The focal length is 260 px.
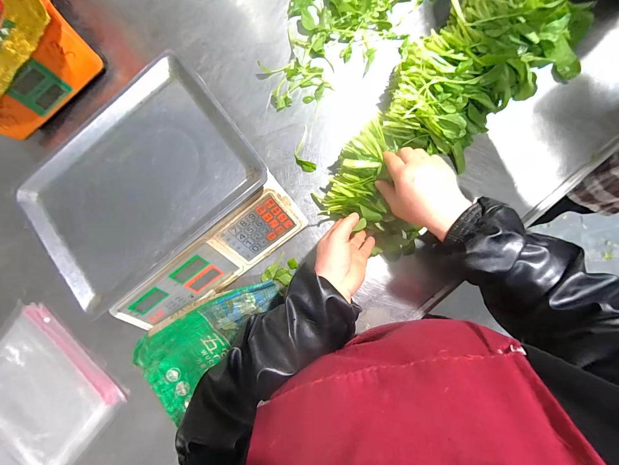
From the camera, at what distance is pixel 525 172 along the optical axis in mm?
592

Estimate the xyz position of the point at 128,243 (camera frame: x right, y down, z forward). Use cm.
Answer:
(-26.2, 1.6, 38.1)

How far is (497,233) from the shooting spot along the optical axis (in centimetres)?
28.0

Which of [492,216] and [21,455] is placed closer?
[492,216]

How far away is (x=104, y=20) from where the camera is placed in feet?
1.712

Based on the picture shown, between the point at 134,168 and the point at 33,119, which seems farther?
the point at 33,119

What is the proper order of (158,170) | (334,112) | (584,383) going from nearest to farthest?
1. (584,383)
2. (158,170)
3. (334,112)

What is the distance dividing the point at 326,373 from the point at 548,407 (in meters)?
0.159

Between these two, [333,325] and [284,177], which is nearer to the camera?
[333,325]

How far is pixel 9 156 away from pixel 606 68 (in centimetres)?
112.1

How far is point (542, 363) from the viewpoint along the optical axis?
19.7 centimetres

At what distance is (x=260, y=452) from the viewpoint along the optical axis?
0.201 m

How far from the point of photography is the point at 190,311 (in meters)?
0.429

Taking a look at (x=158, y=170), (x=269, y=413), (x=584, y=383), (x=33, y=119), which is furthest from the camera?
(x=33, y=119)

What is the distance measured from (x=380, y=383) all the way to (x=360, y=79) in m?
0.444

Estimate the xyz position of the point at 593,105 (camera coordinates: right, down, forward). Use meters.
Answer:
(0.436, -0.194, 0.408)

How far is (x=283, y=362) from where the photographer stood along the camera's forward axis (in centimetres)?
29.0

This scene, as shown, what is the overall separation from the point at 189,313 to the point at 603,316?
0.498m

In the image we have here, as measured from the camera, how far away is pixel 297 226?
434 millimetres

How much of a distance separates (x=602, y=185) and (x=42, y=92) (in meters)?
1.060

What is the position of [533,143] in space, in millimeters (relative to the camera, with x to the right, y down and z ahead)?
(480, -192, 570)

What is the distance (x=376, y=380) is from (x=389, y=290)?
22.3 centimetres

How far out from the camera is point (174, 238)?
1.231ft
